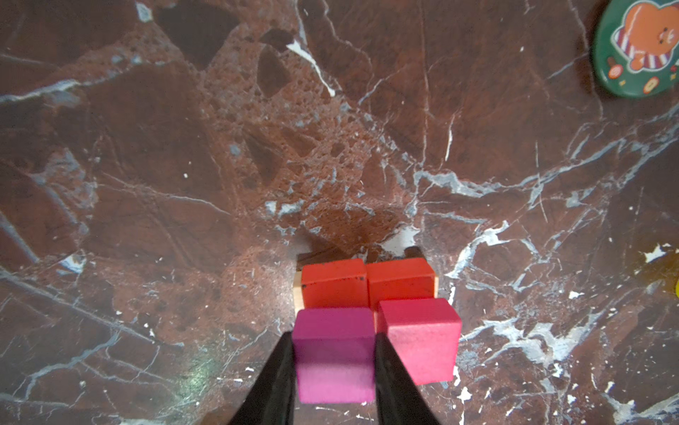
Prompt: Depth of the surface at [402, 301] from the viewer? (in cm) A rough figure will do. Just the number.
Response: 10

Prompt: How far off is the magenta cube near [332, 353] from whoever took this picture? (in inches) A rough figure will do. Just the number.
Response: 3

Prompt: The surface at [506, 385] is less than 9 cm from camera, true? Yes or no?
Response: No.

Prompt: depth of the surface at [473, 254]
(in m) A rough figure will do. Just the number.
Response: 0.14

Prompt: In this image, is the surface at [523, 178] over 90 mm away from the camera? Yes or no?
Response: Yes.

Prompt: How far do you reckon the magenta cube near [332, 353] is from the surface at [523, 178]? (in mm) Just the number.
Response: 125

